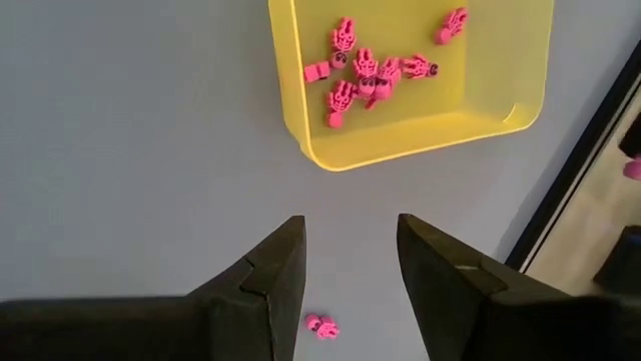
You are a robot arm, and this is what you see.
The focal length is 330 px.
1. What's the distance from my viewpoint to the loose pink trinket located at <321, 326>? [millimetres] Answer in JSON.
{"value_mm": 286}
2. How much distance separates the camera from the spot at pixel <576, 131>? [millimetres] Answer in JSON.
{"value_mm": 367}
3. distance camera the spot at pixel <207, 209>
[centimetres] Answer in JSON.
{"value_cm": 23.1}
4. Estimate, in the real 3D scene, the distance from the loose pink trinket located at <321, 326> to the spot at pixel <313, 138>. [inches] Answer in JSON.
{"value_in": 6.5}
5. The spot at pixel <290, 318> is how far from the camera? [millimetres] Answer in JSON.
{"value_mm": 79}
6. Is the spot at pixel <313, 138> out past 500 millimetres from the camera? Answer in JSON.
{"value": false}
